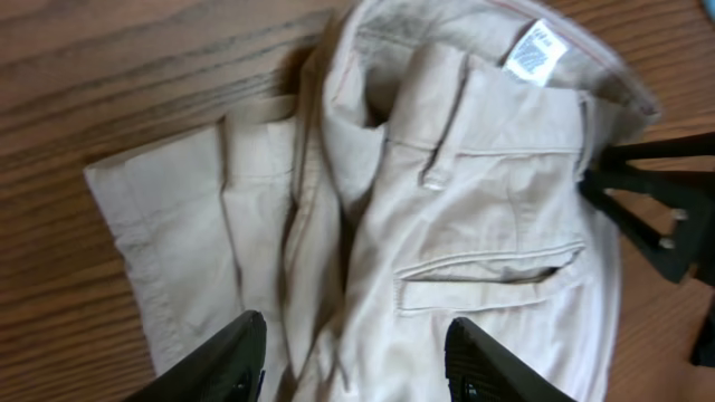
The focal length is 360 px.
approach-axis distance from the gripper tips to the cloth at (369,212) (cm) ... 7
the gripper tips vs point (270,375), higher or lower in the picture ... higher
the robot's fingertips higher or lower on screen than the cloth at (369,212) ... lower
